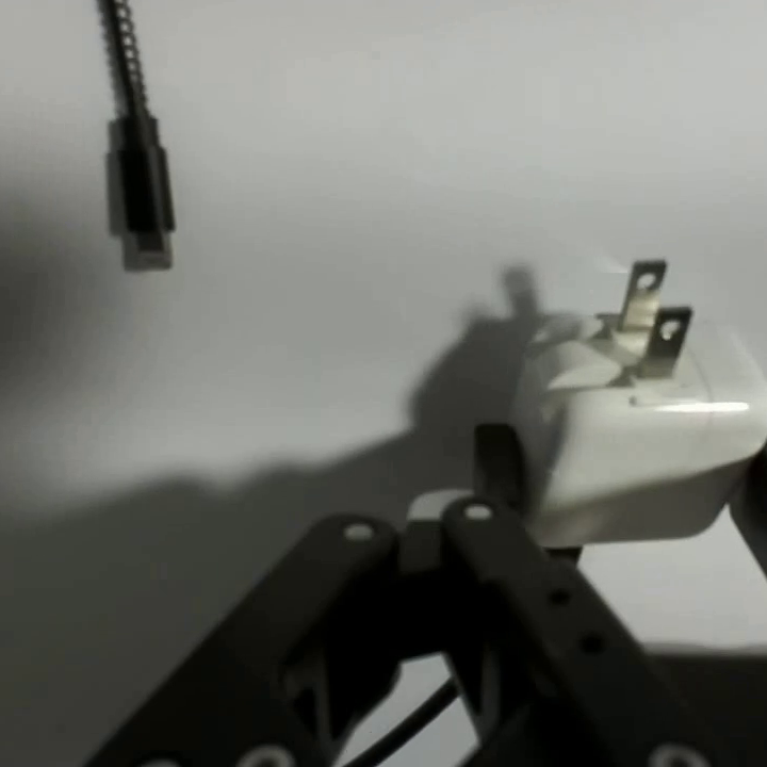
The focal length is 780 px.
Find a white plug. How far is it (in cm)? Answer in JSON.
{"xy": [645, 397], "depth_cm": 14.3}
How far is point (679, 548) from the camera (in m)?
0.208
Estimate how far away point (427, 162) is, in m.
0.151
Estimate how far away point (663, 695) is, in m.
0.078
